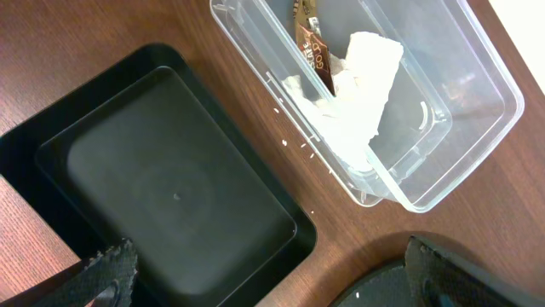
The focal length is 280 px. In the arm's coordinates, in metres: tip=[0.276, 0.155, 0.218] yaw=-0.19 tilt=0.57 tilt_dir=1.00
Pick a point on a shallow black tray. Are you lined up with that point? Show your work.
Shallow black tray: pixel (131, 163)
Where the gripper would land: (225, 196)
Gap right in the image ≈ -0.101 m
Gap up in the image ≈ 0.038 m
Image right, in the arm's axes = (cos(yaw), sin(yaw)) = (cos(-0.19), sin(-0.19)) = (0.982, -0.189)
Image up, in the arm's axes = (-sin(yaw), cos(yaw)) = (0.189, 0.982)
Move = gap right × image right + gap up × image up = -0.101 × (0.982, -0.189) + 0.038 × (0.189, 0.982) = (-0.092, 0.056) m
New position = tip + move = (0.276, 0.155) + (-0.092, 0.056) = (0.184, 0.211) m
Length of the move = √((-0.092)² + 0.056²) = 0.108 m
Lined up (within 0.02 m)? 0.108 ≥ 0.02, so no
